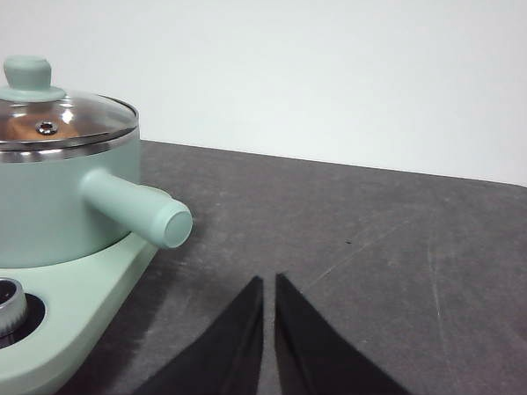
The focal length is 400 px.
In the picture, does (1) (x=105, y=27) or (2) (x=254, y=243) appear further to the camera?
(1) (x=105, y=27)

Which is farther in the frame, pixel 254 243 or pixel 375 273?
pixel 254 243

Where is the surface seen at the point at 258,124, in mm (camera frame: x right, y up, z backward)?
(-8, 132, -711)

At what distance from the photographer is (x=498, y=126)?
0.664 meters

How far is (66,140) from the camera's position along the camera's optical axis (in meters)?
0.264

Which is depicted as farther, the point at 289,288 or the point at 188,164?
the point at 188,164

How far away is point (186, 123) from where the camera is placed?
72.6 cm

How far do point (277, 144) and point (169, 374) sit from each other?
66.4 cm

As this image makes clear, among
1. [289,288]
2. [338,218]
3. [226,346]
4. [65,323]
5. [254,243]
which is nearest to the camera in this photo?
[226,346]

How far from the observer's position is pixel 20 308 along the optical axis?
0.232 meters

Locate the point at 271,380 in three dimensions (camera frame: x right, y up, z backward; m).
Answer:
(0.006, -0.129, -0.281)

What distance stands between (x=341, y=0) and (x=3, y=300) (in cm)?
59.6

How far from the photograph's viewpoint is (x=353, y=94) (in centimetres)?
67.1

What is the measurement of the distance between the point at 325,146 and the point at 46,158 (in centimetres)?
52.4

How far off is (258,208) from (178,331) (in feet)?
0.787

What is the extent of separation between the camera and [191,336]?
0.313 meters

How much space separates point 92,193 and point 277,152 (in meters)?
0.483

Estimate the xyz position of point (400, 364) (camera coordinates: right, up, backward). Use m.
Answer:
(0.105, -0.128, -0.306)

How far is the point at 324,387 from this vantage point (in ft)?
0.224

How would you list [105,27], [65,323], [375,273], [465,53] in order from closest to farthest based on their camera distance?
[65,323] < [375,273] < [465,53] < [105,27]

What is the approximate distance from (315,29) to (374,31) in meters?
0.092

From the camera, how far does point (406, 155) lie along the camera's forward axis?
0.703 meters

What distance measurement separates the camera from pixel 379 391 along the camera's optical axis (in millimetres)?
66
